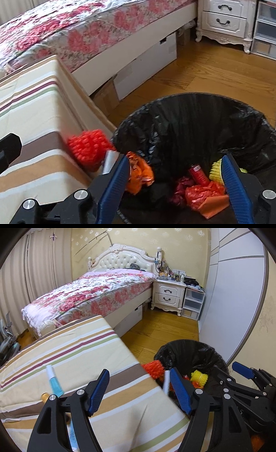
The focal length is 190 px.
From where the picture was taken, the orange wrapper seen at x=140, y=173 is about 25.3 centimeters away.
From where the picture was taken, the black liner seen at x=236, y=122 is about 30.2 centimeters away.
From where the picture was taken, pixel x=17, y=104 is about 28.6 centimeters away.
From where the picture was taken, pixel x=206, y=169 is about 32.8 centimeters away.
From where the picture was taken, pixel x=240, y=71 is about 123.8 centimeters away.
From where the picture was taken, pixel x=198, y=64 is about 137.5 centimeters away.
